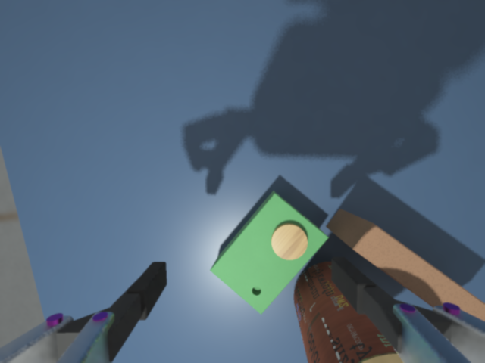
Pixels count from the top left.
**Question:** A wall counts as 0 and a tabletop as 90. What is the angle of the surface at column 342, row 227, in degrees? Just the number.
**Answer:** 0

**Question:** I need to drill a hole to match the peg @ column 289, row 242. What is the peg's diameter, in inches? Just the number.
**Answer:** 1.1

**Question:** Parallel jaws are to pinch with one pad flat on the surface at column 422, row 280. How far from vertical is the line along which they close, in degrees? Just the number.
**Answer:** 0

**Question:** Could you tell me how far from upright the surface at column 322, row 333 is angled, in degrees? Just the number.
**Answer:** 0

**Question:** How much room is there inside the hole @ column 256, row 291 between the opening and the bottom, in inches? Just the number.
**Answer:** 0.2

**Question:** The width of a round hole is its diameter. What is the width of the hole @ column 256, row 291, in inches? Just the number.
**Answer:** 0.3

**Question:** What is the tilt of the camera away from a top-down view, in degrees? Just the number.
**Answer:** 5

